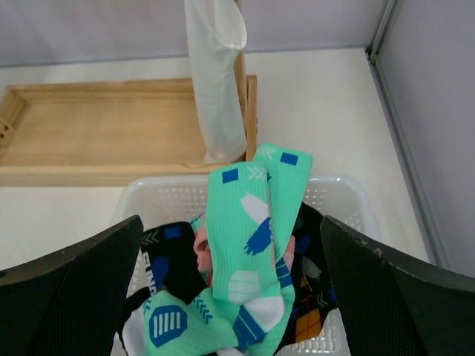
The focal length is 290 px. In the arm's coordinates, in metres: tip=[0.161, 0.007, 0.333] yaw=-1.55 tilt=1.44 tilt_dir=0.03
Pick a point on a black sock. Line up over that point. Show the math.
Black sock: at (168, 254)
Spot straight below the gripper: (249, 305)
Gap right in the picture ≈ -0.115 m
Gap up in the picture ≈ 0.071 m
Picture right, in the arm's axes = (cos(yaw), sin(yaw)) = (cos(-1.55), sin(-1.55)) = (0.021, -1.000)
Picture up, in the arm's axes = (-sin(yaw), cos(yaw)) = (1.000, 0.021)
Move = gap right × picture right + gap up × picture up = -0.115 × (0.021, -1.000) + 0.071 × (1.000, 0.021) = (0.069, 0.116) m
New position = tip + move = (0.161, 0.007) + (0.069, 0.116) = (0.230, 0.123) m
Distance to move = √(0.069² + 0.116²) = 0.135 m
Lined up before the move (within 0.02 m)? 0.135 ≥ 0.02, so no
